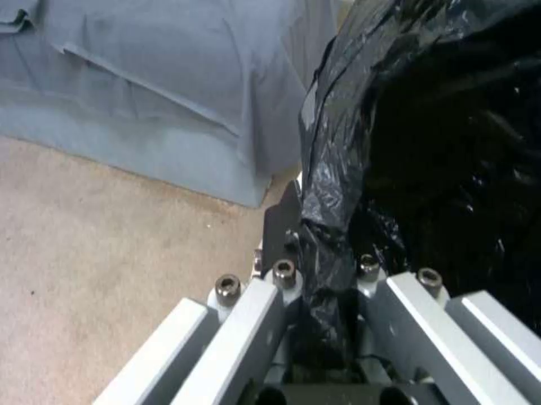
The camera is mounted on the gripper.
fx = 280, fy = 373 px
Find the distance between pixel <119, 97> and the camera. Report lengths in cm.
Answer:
approx. 48cm
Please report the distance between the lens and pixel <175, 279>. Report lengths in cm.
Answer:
approx. 54cm
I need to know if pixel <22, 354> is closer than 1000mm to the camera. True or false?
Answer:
true
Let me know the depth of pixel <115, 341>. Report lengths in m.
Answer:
approx. 0.49m
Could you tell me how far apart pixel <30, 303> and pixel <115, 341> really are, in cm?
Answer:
approx. 21cm
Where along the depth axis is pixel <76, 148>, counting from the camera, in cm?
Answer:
approx. 71cm
